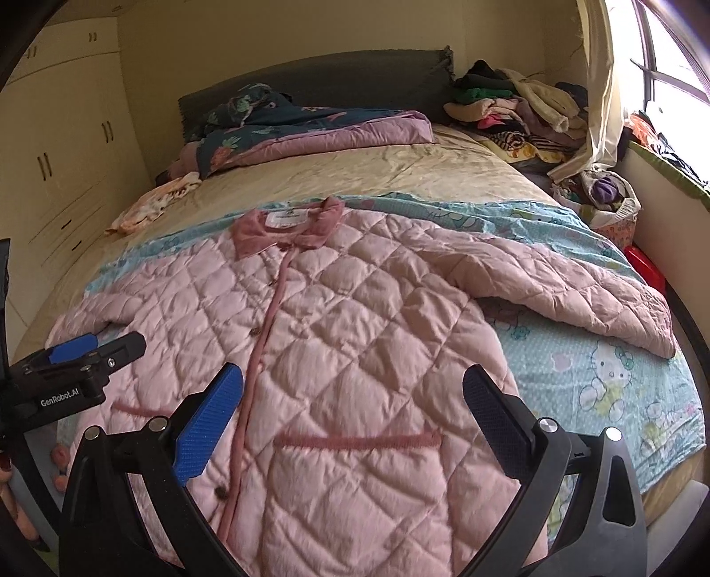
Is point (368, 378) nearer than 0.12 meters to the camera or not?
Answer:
No.
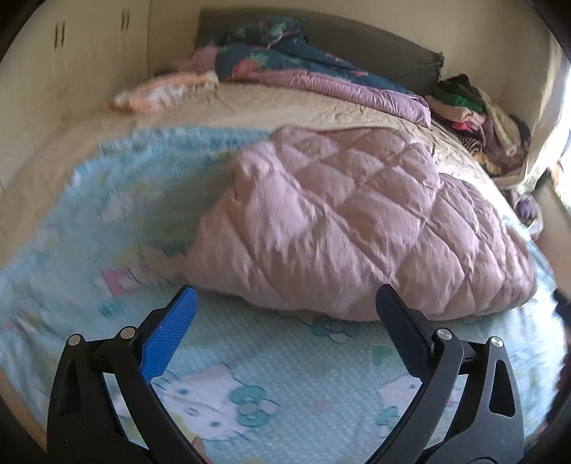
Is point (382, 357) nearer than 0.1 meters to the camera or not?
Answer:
No.
